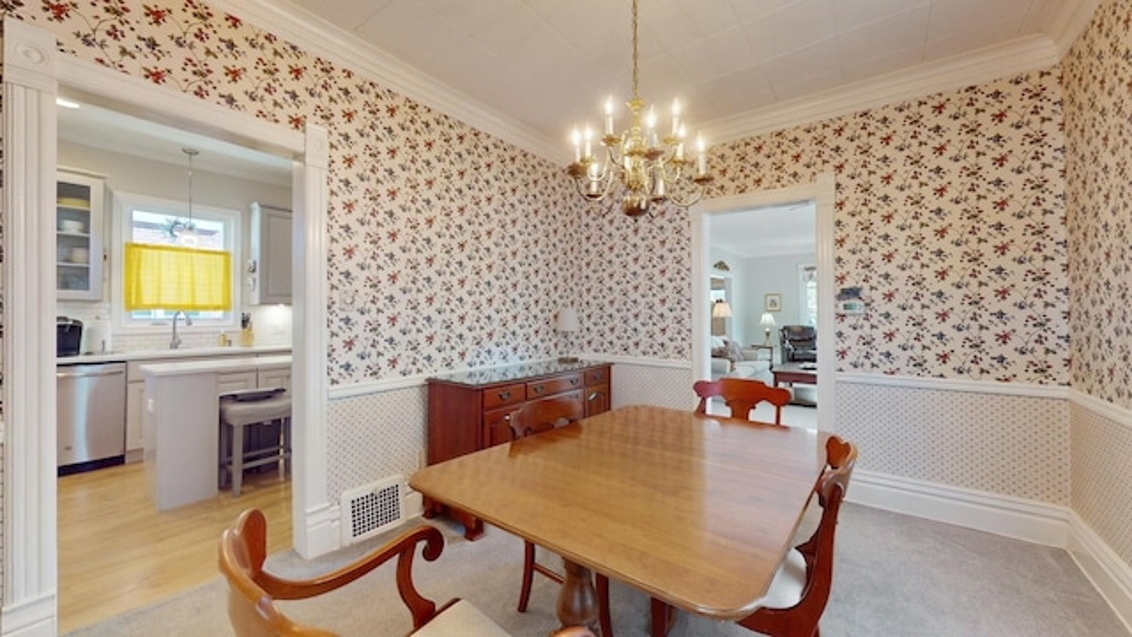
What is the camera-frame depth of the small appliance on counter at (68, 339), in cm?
364.6
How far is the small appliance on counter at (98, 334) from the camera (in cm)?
393.8
